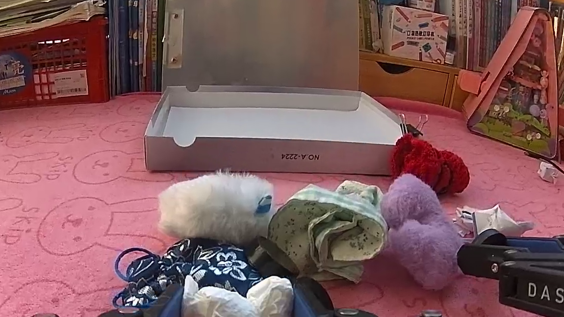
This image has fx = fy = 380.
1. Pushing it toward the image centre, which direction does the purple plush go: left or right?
left
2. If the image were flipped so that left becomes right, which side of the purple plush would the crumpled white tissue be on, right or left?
right
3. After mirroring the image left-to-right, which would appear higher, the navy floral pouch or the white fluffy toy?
the white fluffy toy
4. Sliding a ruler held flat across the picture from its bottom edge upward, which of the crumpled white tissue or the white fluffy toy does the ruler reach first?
the crumpled white tissue
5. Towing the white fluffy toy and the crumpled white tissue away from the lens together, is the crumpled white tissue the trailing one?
yes
